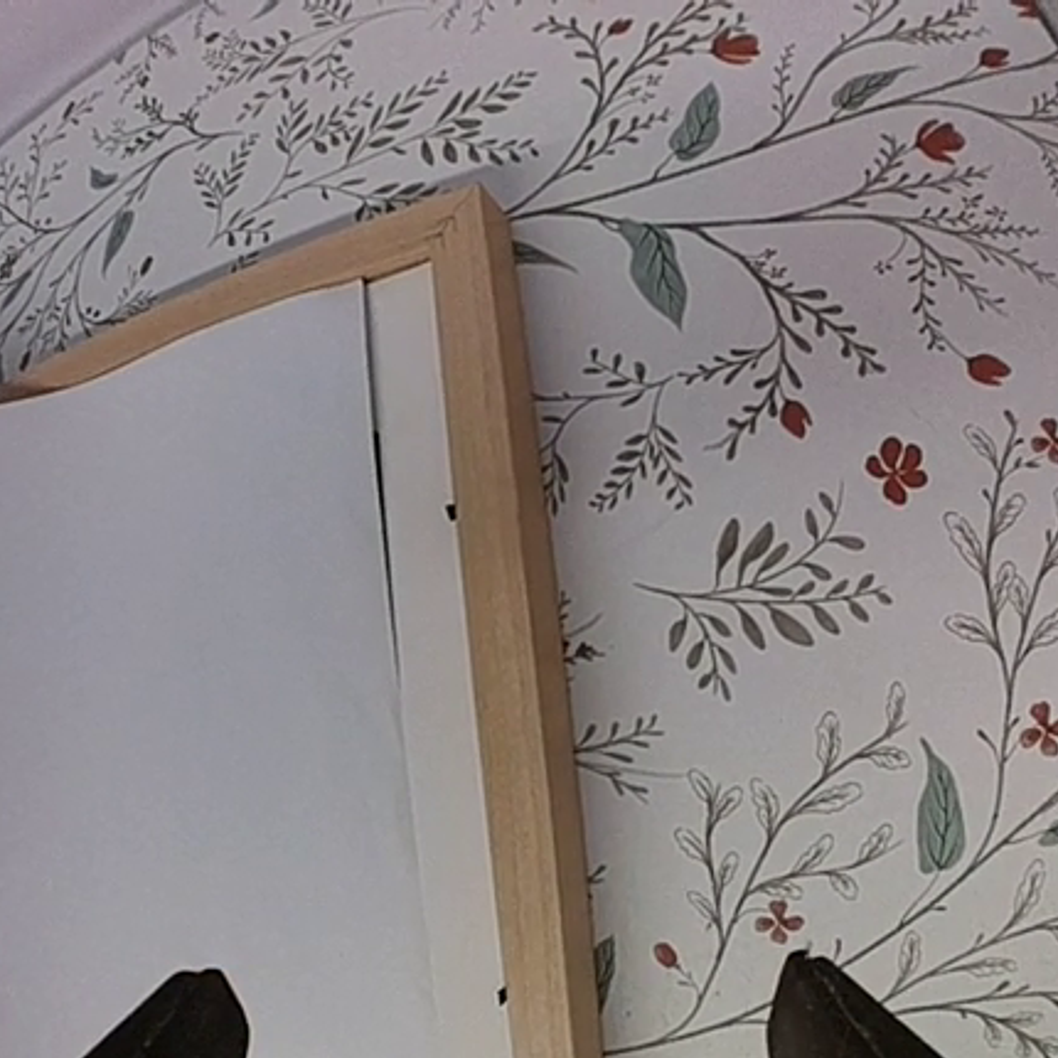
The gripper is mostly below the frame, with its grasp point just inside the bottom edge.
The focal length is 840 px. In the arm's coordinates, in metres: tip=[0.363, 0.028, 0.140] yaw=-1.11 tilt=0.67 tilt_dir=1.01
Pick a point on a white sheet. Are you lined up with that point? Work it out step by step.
White sheet: at (55, 687)
Where the gripper would land, going straight down: (687, 830)
Gap right in the image ~ -0.224 m
Gap up in the image ~ 0.040 m
Image right, in the arm's axes = (cos(yaw), sin(yaw)) = (cos(-1.11), sin(-1.11)) = (0.445, -0.896)
Image up, in the arm's axes = (-sin(yaw), cos(yaw)) = (0.896, 0.445)
Move = gap right * image right + gap up * image up = -0.224 * (0.445, -0.896) + 0.040 * (0.896, 0.445) = (-0.064, 0.219) m
New position = tip + move = (0.363, 0.028) + (-0.064, 0.219) = (0.299, 0.247) m
Length of the move = sqrt((-0.064)**2 + 0.219**2) = 0.228 m
Lined up (within 0.02 m)? 0.228 >= 0.02, so no
